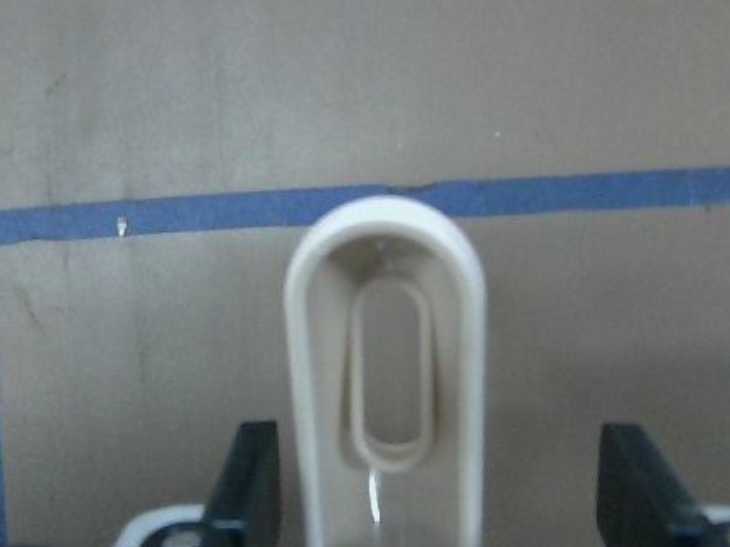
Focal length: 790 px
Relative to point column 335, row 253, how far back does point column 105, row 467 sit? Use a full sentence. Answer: From the viewpoint, point column 105, row 467 is farther than point column 335, row 253 by approximately 3.4 cm.
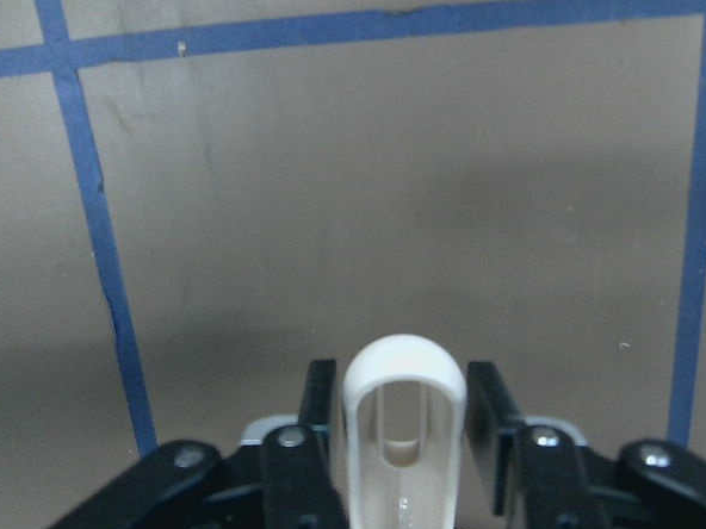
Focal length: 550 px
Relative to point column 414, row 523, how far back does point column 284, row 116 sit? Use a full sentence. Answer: From the viewpoint, point column 284, row 116 is farther than point column 414, row 523 by approximately 3.8 cm.
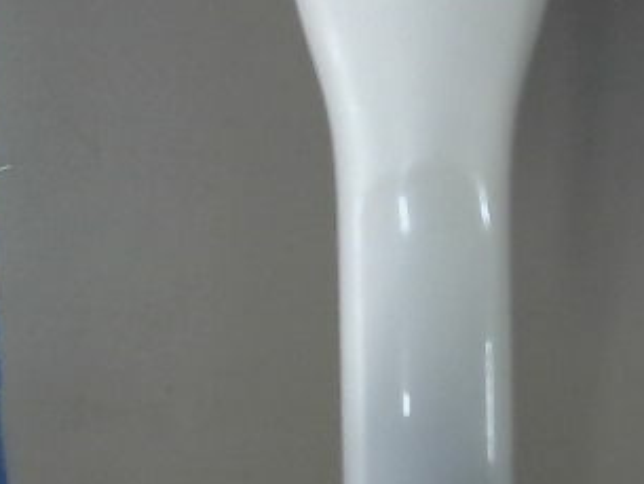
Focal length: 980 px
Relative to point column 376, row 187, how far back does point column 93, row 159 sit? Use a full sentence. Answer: From the viewpoint, point column 93, row 159 is farther than point column 376, row 187 by approximately 18.1 cm.
